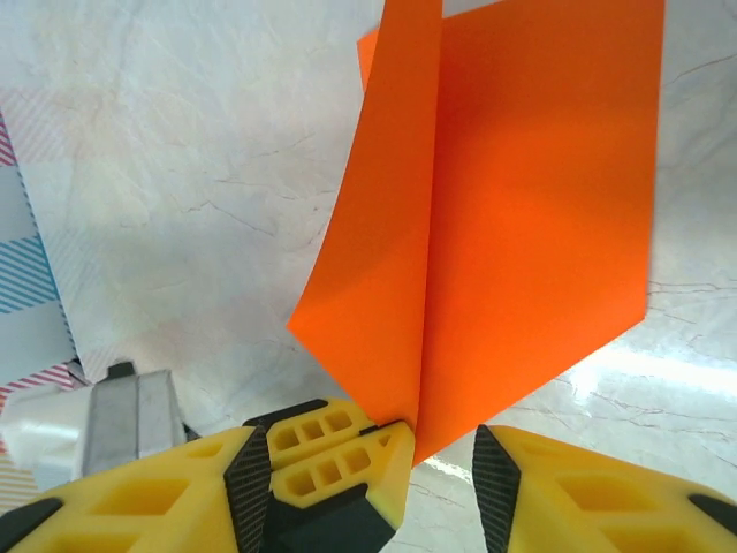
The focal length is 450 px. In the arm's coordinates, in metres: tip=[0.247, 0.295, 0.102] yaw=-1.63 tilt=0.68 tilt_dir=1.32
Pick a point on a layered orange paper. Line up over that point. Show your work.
Layered orange paper: pixel (485, 258)
Going straight down, the gripper lands at: (532, 306)
Offset right in the picture ≈ -0.019 m
Offset up in the picture ≈ 0.014 m
Picture right, in the arm's axes = (cos(yaw), sin(yaw)) = (cos(-1.63), sin(-1.63)) = (-0.059, -0.998)
Picture up, in the arm's axes = (-sin(yaw), cos(yaw)) = (0.998, -0.059)
Move = offset right × picture right + offset up × picture up = -0.019 × (-0.059, -0.998) + 0.014 × (0.998, -0.059) = (0.015, 0.018) m
Goal = tip + move = (0.247, 0.295) + (0.015, 0.018) = (0.262, 0.313) m
Length of the move = √(0.015² + 0.018²) = 0.023 m
Lined up already (within 0.02 m)? 0.023 ≥ 0.02, so no
